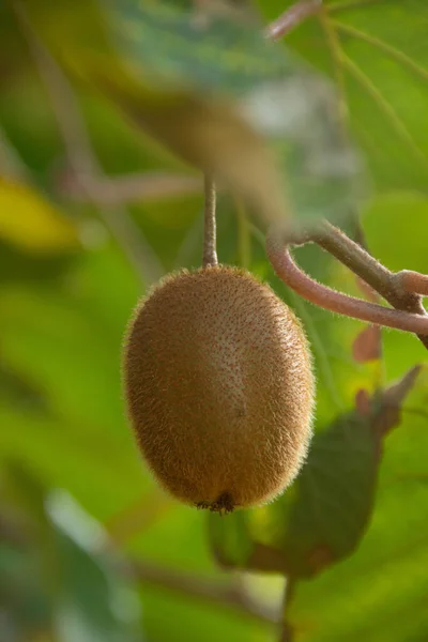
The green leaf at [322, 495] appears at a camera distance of 521 mm.
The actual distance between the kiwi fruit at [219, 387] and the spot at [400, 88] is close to 123 mm.
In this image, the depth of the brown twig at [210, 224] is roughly 452 mm.
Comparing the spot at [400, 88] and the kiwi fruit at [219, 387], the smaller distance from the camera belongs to the kiwi fruit at [219, 387].
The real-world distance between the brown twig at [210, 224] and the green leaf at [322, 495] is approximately 110 mm.
